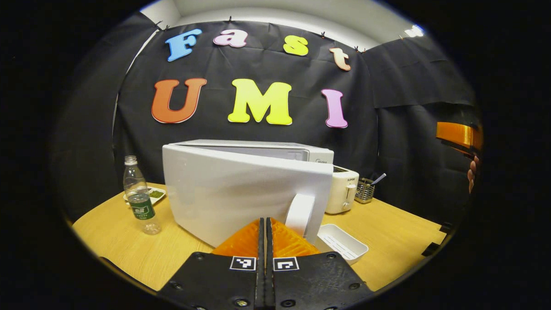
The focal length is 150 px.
Please tell me the depth of point (362,217) as seen from the camera. Roughly is fine. Don't use digits. -> forty centimetres
Estimate the camera's range to point (251,120). Roughly is fine. Don't use digits. -> seventy-five centimetres
Is point (287,74) nearer than 100 centimetres to the camera or not? (Y/N) -> Y
farther from camera: point (207,248) than point (164,104)? (Y/N) -> N
Between point (183,217) and point (197,65), which is at greater depth? -> point (197,65)
Let me check the distance from point (164,104) to point (197,65). Roughly is fine. Don't use digits. -> thirty-three centimetres
What's the spatial distance between point (207,248) and point (287,74)? Roughly is fine. Don't use digits. -> one hundred centimetres
